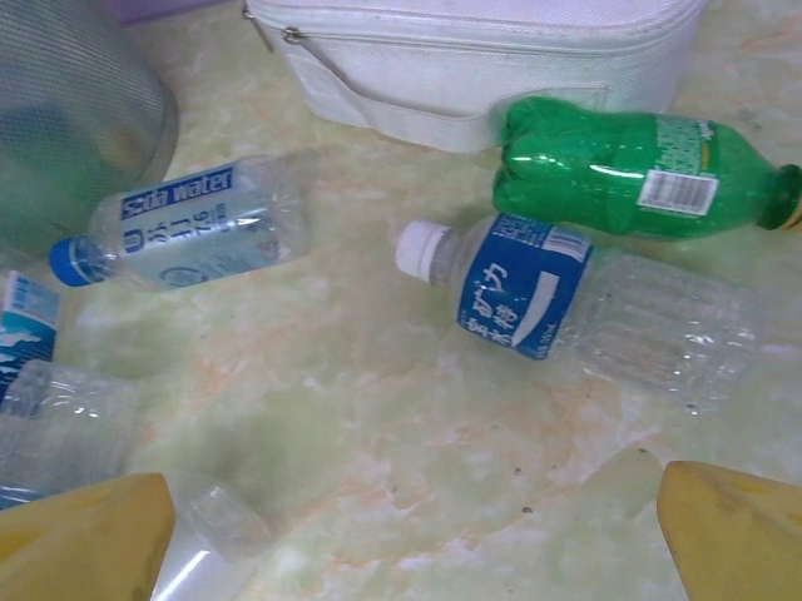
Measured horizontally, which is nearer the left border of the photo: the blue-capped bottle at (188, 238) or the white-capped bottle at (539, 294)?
the blue-capped bottle
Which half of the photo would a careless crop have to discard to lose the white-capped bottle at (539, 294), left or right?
right
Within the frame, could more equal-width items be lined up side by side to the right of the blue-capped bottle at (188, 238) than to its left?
yes
